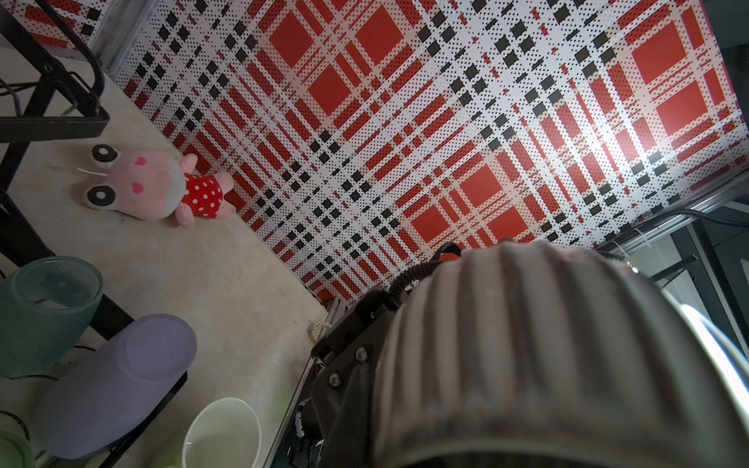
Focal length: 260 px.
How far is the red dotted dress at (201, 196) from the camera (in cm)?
47.5
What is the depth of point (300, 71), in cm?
55.5
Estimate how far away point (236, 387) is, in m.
0.42
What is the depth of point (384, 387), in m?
0.07
